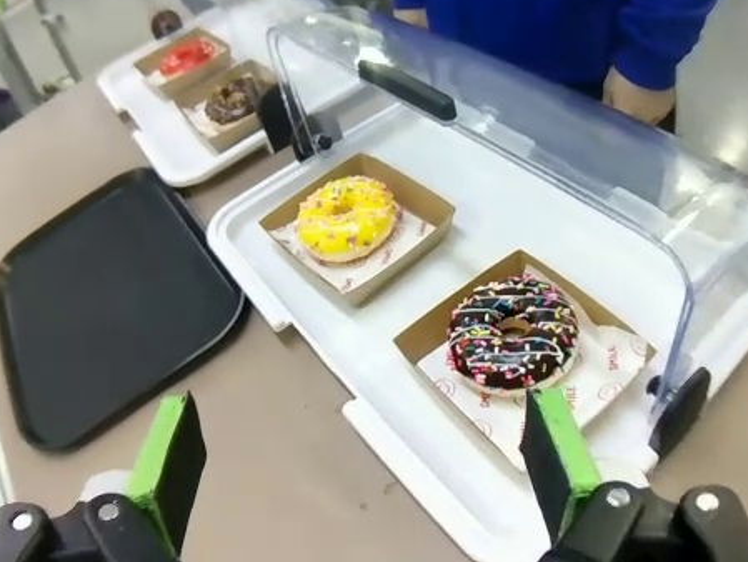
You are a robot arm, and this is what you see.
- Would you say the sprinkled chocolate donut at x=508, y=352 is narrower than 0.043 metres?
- No.
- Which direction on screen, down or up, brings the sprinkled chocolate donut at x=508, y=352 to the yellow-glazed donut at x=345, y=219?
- Up.
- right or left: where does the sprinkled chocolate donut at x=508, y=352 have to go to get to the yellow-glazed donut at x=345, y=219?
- Left.
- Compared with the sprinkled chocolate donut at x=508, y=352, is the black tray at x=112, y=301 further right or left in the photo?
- Left.
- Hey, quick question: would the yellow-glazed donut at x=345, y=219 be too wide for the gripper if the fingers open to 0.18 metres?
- No.
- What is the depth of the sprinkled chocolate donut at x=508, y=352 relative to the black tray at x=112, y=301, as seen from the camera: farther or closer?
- Closer.
